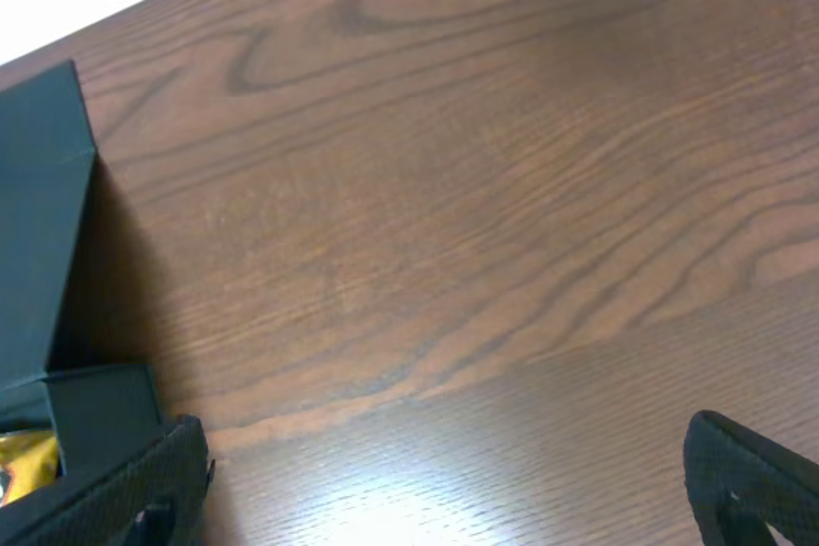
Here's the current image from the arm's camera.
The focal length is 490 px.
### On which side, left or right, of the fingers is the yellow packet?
Left

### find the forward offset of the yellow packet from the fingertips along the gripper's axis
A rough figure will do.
18 cm

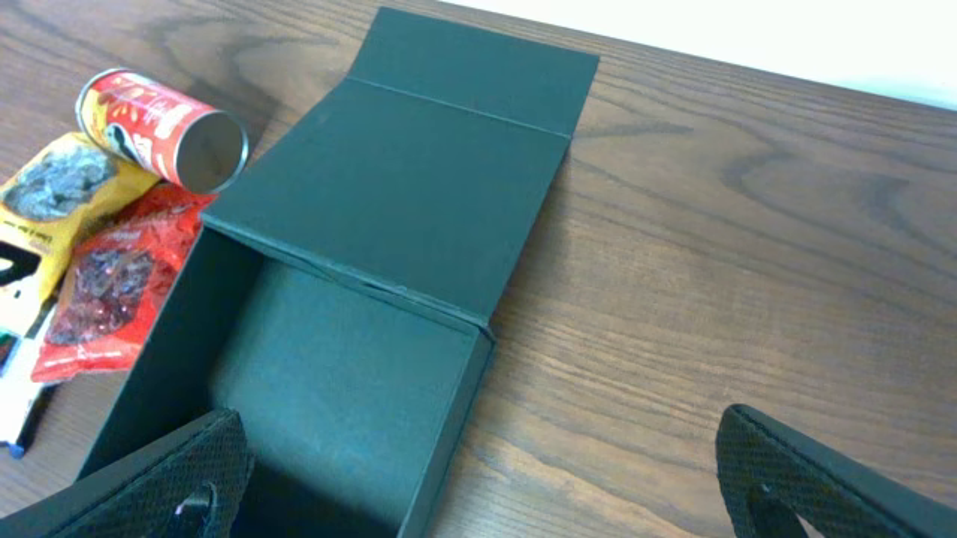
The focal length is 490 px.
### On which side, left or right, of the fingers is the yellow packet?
Left

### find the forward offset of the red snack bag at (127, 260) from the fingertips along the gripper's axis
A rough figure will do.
25 cm

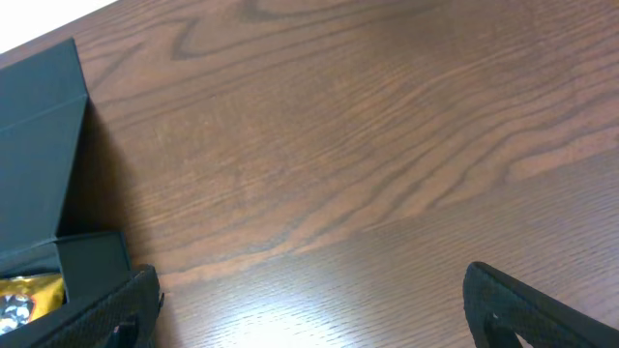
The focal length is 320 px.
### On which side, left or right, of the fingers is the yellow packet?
Left

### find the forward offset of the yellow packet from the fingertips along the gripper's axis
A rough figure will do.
17 cm

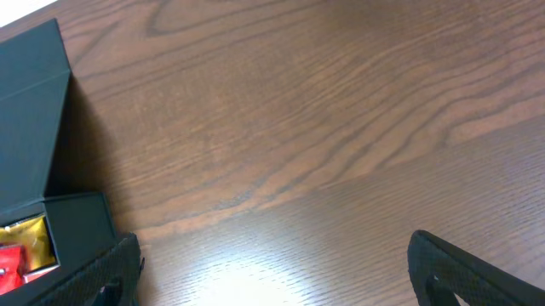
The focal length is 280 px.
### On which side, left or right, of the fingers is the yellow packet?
Left

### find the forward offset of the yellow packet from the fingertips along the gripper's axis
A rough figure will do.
19 cm

